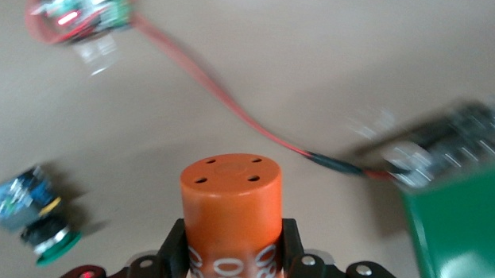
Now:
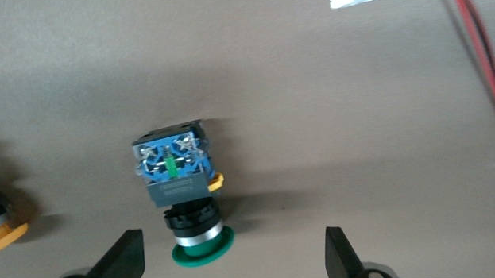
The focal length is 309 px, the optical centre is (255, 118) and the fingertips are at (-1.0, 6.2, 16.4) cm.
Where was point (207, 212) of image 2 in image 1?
[53, 223]
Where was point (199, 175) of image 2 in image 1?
[27, 208]
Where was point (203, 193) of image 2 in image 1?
[36, 217]
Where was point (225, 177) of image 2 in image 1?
[67, 198]
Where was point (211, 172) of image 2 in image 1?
[46, 200]
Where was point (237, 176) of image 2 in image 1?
[75, 195]
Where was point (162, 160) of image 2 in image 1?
[2, 204]
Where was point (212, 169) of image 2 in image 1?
[48, 197]
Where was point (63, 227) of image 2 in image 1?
out of view
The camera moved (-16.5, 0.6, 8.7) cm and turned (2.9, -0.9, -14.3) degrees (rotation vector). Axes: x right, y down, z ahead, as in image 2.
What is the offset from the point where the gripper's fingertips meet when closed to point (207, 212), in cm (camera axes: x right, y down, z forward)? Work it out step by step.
Match in image 1: (53, 223)
Lens distortion: small
Without the rotation = (53, 223) rotated by (-2.9, 0.9, 14.3) degrees = (35, 186)
Disparity in x = 35 - 207 = -172 px
Pixels from centre = 35 - 255 = -220 px
Depth = (focal length * move right - pixels from centre * move ahead) / disparity = (309 * (-16.5) - (-220) * 8.7) / (-172) = (-5098.5 - (-1914)) / (-172) = -3184.5 / (-172) = 18.5 cm
Right of the camera = (x - centre x) * depth / focal length = (207 - 255) * 18.5 / 309 = -2.9 cm
Down from the camera = (y - centre y) * depth / focal length = (212 - 118) * 18.5 / 309 = 5.6 cm
From the fingertips = (right, down, depth) - fingertips = (-2.9, 5.6, 18.5) - (-1.0, 6.2, 16.4) = (-1.9, -0.6, 2.1) cm
Between the fingers? no
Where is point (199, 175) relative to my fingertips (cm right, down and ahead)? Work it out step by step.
Match in image 1: (27, 208)
Lens distortion: small
Without the rotation = (27, 208) rotated by (-2.9, 0.9, 14.3) degrees = (15, 165)
Disparity in x = 15 - 199 = -184 px
Pixels from centre = 15 - 255 = -240 px
Depth = (focal length * move right - pixels from centre * move ahead) / disparity = (309 * (-16.5) - (-240) * 8.7) / (-184) = (-5098.5 - (-2088)) / (-184) = -3010.5 / (-184) = 16.4 cm
Right of the camera = (x - centre x) * depth / focal length = (199 - 255) * 16.4 / 309 = -3.0 cm
Down from the camera = (y - centre y) * depth / focal length = (175 - 118) * 16.4 / 309 = 3.0 cm
From the fingertips = (right, down, depth) - fingertips = (-3.0, 3.0, 16.4) - (-1.0, 6.2, 16.4) = (-2.0, -3.2, 0.0) cm
Between the fingers? no
